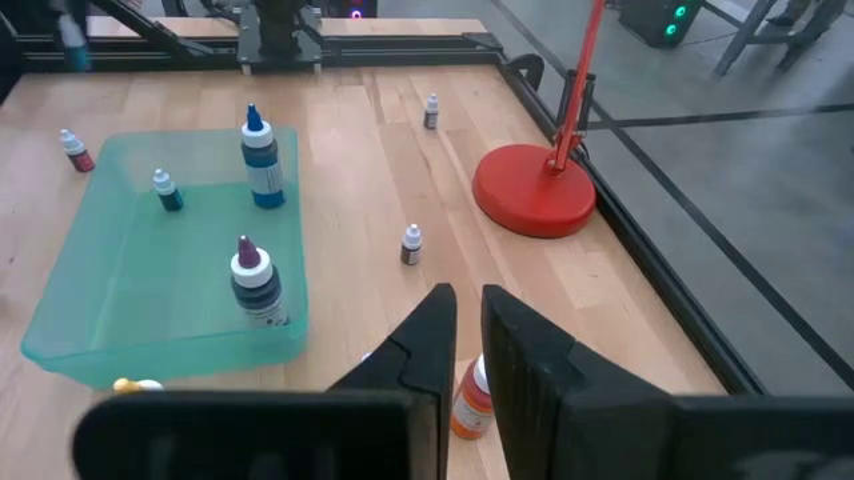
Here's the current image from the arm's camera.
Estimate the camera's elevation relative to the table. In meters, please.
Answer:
0.347 meters
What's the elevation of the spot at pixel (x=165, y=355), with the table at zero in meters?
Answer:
0.046 meters
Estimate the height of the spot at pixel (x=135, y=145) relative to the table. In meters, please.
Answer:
0.054 meters
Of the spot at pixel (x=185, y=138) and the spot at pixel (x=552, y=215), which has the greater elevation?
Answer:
the spot at pixel (x=185, y=138)
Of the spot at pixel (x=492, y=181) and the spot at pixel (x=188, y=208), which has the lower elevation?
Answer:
the spot at pixel (x=188, y=208)
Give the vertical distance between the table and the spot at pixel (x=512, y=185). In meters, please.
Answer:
0.027 meters
